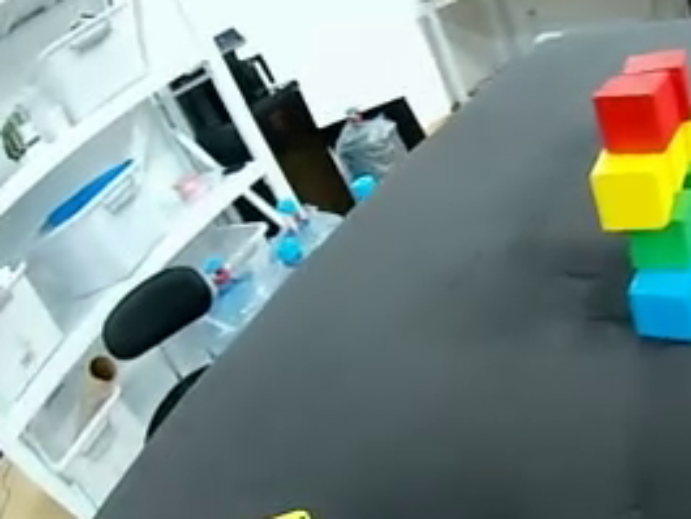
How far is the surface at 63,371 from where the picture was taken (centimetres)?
Roughly 130.5 cm.
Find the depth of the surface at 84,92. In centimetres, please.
Roughly 136.3 cm.
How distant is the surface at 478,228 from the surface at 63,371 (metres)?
Roughly 1.279 m.
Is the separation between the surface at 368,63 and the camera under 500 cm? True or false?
True.
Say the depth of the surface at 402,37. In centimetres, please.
Roughly 283.4 cm.
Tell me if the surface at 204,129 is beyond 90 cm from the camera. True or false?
True.
